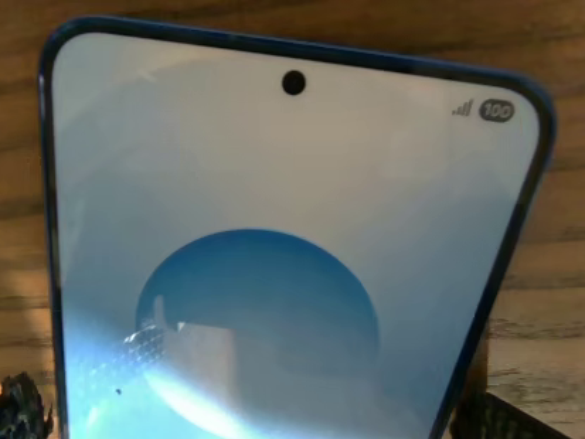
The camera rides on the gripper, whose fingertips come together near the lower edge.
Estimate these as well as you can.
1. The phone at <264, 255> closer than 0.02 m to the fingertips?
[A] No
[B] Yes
A
